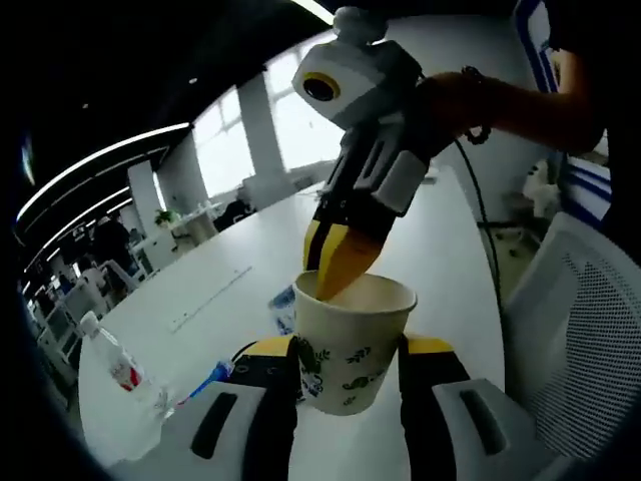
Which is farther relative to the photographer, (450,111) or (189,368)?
(189,368)

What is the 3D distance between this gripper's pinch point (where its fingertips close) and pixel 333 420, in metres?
0.138

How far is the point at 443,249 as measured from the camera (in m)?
0.429

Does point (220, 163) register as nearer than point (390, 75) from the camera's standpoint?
No

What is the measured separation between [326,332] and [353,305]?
5.4cm

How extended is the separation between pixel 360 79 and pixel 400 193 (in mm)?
72

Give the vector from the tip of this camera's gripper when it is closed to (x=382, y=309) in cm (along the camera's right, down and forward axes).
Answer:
(2.9, -0.9, 1.0)

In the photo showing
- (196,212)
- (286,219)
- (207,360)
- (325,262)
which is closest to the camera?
(325,262)

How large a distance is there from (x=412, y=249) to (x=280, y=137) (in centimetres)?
281.0

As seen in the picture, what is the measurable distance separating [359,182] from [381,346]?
0.088m

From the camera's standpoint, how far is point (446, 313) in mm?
272

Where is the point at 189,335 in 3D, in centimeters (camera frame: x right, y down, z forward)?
(-30.7, 17.8, 31.8)

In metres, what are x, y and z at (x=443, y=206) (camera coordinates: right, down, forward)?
(0.346, -0.135, 0.668)

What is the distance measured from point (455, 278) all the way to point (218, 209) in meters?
3.384

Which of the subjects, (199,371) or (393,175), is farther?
(199,371)

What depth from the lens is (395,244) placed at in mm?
498

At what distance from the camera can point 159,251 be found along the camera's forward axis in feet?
6.971

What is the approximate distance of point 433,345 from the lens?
8.9 cm

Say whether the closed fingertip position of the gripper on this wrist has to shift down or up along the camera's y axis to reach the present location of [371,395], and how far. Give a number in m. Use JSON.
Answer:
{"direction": "down", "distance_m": 0.038}

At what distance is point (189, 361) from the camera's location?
256 millimetres

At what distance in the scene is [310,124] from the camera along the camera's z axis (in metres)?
2.366

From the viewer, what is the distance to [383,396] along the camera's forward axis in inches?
7.29

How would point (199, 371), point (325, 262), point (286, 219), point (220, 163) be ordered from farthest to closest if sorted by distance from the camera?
point (220, 163), point (286, 219), point (199, 371), point (325, 262)

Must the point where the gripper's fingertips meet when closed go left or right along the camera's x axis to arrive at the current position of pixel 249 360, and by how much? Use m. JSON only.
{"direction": "left", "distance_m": 0.039}

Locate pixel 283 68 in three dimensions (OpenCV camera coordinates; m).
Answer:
(-0.800, -2.417, 2.065)

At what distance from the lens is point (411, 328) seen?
0.874 ft

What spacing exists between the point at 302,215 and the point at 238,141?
118.17 inches
